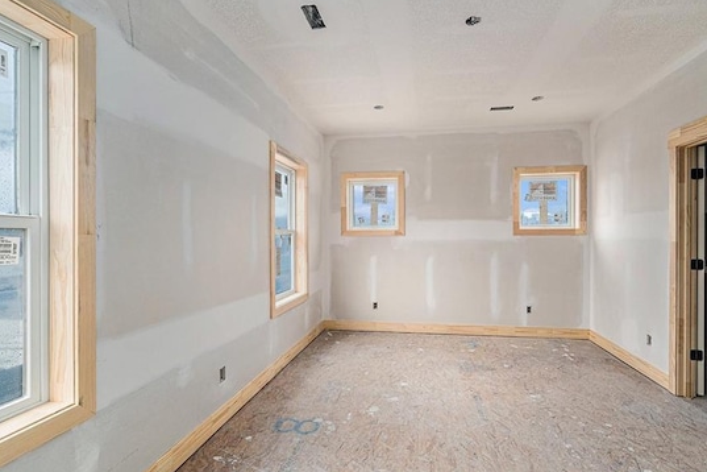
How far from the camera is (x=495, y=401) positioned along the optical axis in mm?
2851

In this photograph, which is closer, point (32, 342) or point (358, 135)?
point (32, 342)

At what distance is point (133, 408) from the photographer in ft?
5.92

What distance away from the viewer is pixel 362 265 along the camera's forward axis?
500 cm

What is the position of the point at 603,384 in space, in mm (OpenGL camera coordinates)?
(2243, -1321, -3117)

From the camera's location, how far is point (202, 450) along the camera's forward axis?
227 cm

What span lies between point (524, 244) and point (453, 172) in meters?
1.33

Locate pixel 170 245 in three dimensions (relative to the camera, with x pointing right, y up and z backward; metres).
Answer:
(-1.01, -0.05, -2.04)

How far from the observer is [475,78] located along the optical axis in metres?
3.12

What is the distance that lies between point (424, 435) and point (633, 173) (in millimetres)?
3244

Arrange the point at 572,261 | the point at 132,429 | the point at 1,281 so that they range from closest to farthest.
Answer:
the point at 1,281, the point at 132,429, the point at 572,261

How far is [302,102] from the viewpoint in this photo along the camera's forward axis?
12.4ft

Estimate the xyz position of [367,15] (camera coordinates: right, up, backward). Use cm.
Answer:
(10, 139, -221)

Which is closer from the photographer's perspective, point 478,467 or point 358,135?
point 478,467

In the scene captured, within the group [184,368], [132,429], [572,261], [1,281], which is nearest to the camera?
[1,281]

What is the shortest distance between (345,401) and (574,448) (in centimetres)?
160

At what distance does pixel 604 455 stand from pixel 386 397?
1500 mm

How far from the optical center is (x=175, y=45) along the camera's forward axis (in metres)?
2.06

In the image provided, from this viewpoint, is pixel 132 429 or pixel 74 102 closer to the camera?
pixel 74 102

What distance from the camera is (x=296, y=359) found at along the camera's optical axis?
387 cm

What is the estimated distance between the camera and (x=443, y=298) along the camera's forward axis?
481 centimetres

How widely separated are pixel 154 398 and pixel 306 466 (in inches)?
35.9

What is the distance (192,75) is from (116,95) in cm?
63
